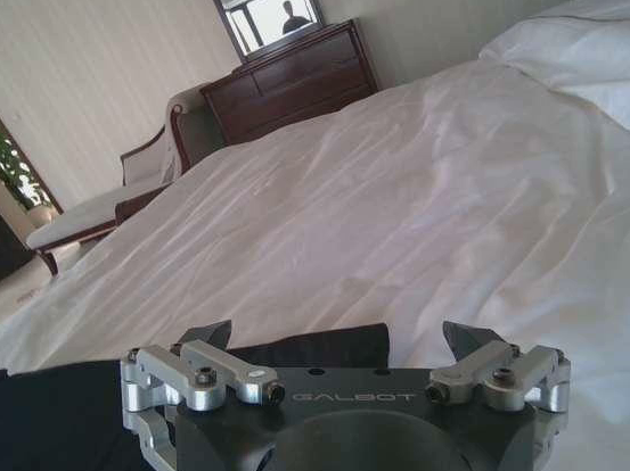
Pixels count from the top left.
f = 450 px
Where along the depth axis is the point at (258,206), counting from the camera in millimeters?
Around 881 mm.
Distance, the point at (268,263) to the point at (107,101) in millimeters?
About 3790 mm.
Report the depth value at the point at (405,105). In millimeters, please.
1162 mm or so.
Please report the distance between the lens and the point at (65,335). In millimeters, please.
Looks like 710 mm.
Distance of the point at (359,292) from camera < 370 mm? Return a boolean.
false
Give the depth of the point at (476,5) relative to the camera. In millimeters, please.
Roughly 3061 mm from the viewpoint.
what depth is the point at (268,263) at
In millimeters, please.
I'd estimate 634 mm.
